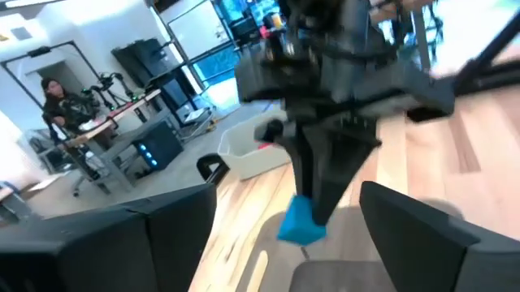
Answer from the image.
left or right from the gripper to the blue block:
Right
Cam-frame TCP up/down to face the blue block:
Down
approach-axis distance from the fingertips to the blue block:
6.5 cm
